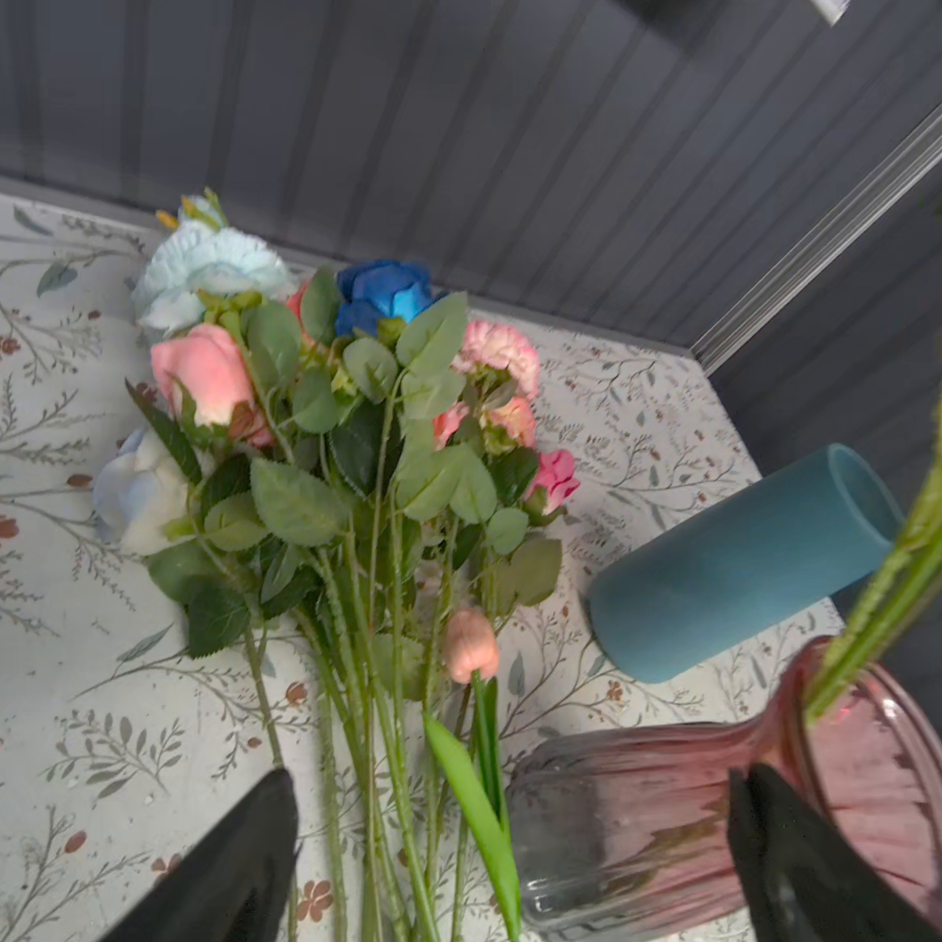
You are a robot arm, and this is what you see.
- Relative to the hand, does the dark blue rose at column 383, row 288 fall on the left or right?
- left
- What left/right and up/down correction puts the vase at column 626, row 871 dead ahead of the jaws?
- right by 0.051 m / down by 0.173 m
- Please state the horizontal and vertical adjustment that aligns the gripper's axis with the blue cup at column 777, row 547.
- right by 0.157 m / down by 0.091 m
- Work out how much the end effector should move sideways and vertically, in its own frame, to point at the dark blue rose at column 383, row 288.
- left by 0.076 m / up by 0.041 m
